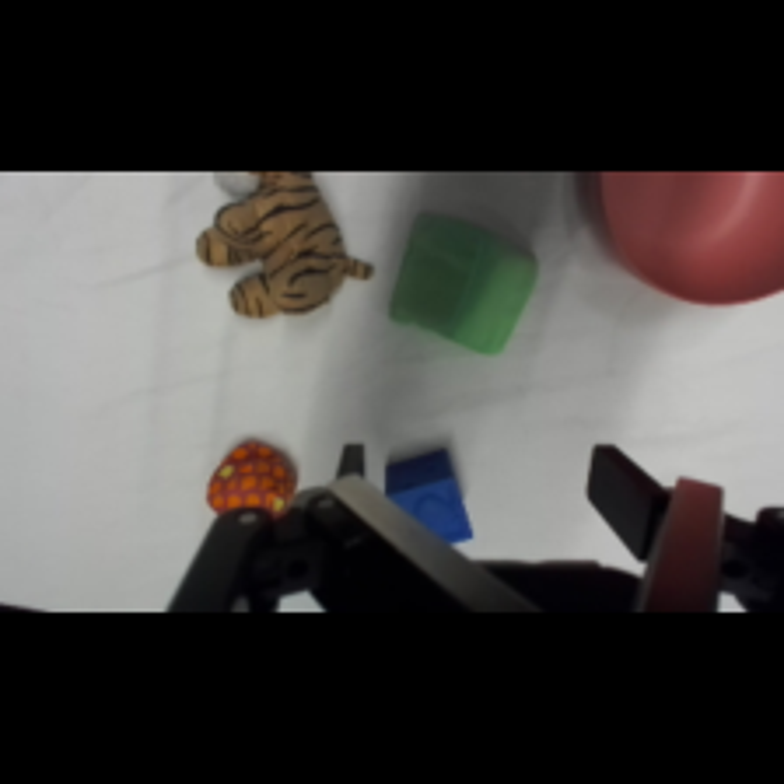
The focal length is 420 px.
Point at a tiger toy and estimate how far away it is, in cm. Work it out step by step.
Location: (281, 246)
Edge pixels: (242, 198), (314, 305)
Size in pixels = √((314 - 242)² + (305 - 198)²) = 129 px
Actual size ≈ 7.5 cm
Depth = focal length · actual size / size in pixels = 420 · 7.5 / 129 = 24.4 cm
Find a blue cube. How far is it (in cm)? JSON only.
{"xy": [428, 495], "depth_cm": 32.4}
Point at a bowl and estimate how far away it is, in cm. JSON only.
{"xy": [691, 232], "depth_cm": 31.5}
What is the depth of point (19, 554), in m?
0.39
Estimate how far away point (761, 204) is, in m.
0.30
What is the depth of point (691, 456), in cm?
37.1
